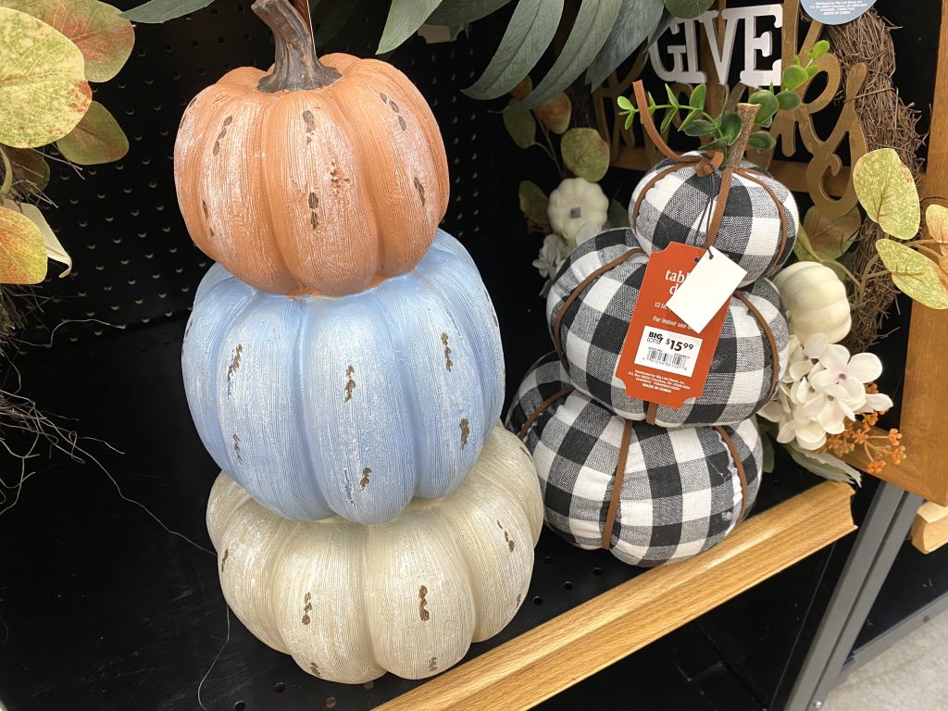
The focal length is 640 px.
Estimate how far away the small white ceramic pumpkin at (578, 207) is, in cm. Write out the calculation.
Edges: (572, 177), (572, 247)
Actual span: about 8.5 cm
Span in pixels = 247 - 177 = 70 px
Depth = focal length * actual span / span in pixels = 640 * 8.5 / 70 = 77.7 cm
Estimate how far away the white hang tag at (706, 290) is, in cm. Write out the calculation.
Edges: (730, 259), (682, 321)
Actual span: about 6.2 cm
Span in pixels = sqrt((730 - 682)^2 + (321 - 259)^2) = 78 px
Depth = focal length * actual span / span in pixels = 640 * 6.2 / 78 = 50.9 cm
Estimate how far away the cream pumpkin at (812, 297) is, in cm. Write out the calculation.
Edges: (804, 261), (804, 341)
Actual span: about 7.4 cm
Span in pixels = 341 - 261 = 80 px
Depth = focal length * actual span / span in pixels = 640 * 7.4 / 80 = 59.2 cm
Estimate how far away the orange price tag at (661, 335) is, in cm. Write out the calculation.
Edges: (697, 247), (651, 404)
Actual span: about 13.6 cm
Span in pixels = sqrt((697 - 651)^2 + (404 - 247)^2) = 164 px
Depth = focal length * actual span / span in pixels = 640 * 13.6 / 164 = 53.1 cm
